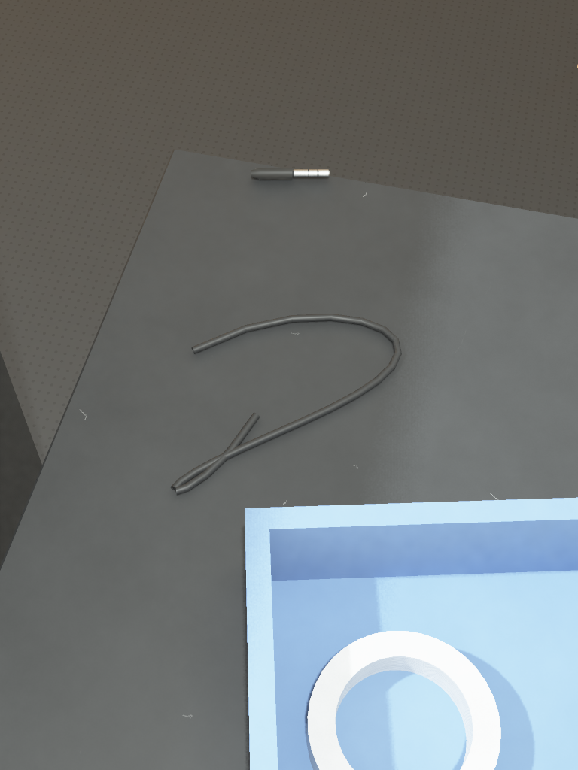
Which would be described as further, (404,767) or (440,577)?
(440,577)

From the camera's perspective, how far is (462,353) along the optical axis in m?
0.75

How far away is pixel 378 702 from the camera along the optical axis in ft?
1.99

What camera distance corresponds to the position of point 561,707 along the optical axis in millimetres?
607

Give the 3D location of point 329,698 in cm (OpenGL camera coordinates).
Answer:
(2.2, -17.5, -58.4)

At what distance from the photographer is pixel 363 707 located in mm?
605

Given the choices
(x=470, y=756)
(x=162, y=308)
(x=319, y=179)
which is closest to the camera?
(x=470, y=756)

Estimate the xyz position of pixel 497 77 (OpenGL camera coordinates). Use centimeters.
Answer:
(42.4, 62.6, -212.9)

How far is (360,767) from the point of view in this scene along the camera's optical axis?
58.6 cm

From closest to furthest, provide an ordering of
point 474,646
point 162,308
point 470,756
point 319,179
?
point 470,756, point 474,646, point 162,308, point 319,179

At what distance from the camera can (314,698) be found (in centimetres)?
58.4

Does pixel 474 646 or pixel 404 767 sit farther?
pixel 474 646

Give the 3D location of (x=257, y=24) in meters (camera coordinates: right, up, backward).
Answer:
(-0.068, 0.764, -2.215)

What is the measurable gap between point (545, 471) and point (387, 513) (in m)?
0.15

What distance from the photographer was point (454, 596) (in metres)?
0.64

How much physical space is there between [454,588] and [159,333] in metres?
0.28

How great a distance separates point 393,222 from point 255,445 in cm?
23.2

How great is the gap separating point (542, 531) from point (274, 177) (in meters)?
0.38

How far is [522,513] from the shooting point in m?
0.60

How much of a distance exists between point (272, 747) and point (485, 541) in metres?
0.18

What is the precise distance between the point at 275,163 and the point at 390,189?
117.7cm

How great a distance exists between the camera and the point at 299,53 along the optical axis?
7.097 ft
